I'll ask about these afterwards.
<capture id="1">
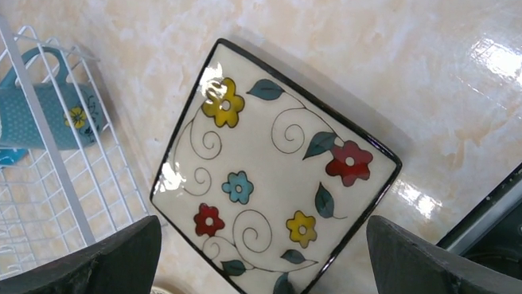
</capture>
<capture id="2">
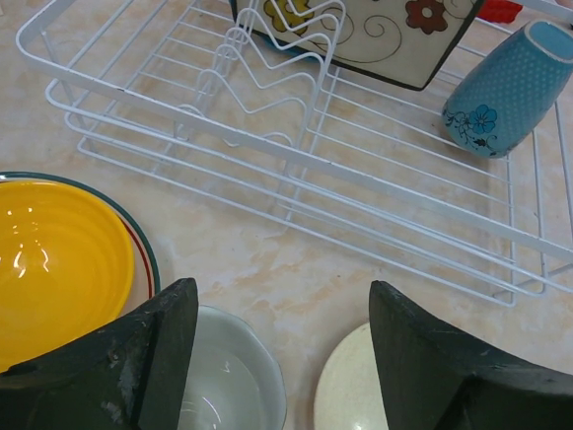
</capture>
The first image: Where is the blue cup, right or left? Left.
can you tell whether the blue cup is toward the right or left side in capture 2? Right.
